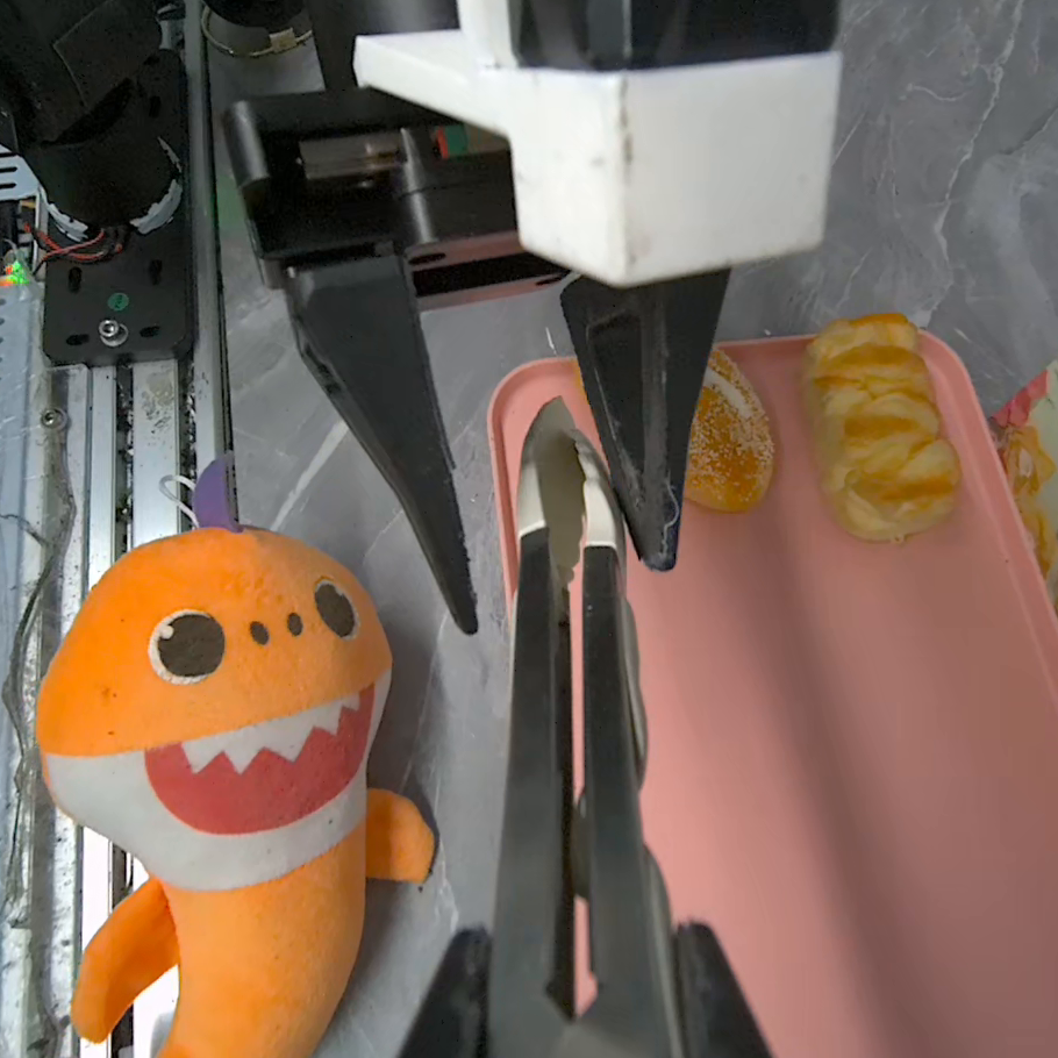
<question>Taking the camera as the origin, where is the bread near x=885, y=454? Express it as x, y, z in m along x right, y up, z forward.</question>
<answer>(0.148, 0.030, 0.380)</answer>
